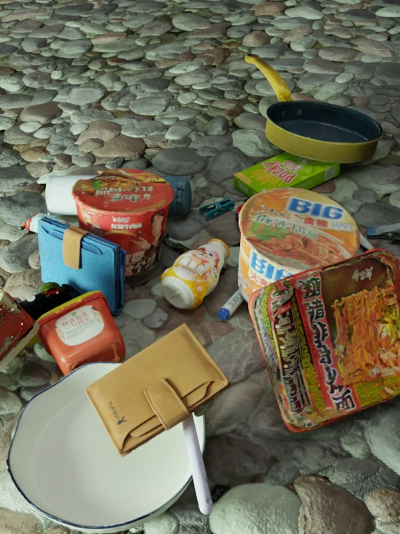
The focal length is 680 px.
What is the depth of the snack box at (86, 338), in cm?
81.2
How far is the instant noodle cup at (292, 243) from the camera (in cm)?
86.3
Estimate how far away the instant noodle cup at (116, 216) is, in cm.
94.1
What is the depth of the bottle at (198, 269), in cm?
90.3
